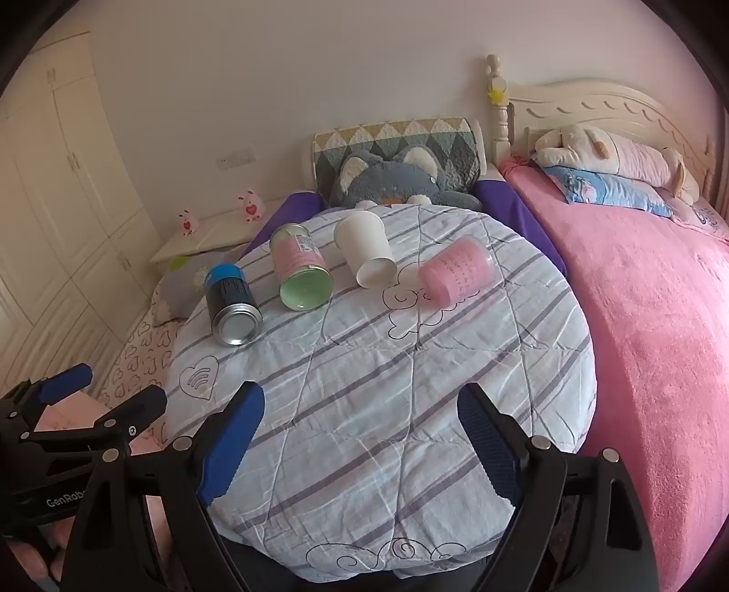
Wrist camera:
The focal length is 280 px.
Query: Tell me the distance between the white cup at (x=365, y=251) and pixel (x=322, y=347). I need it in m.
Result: ~0.127 meters
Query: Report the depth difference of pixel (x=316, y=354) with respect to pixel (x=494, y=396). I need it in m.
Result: by 0.081 meters
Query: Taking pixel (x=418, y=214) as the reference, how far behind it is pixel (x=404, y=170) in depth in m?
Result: 0.411 meters.
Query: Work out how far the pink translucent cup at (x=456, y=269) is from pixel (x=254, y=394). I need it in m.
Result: Straight line: 0.238 meters.
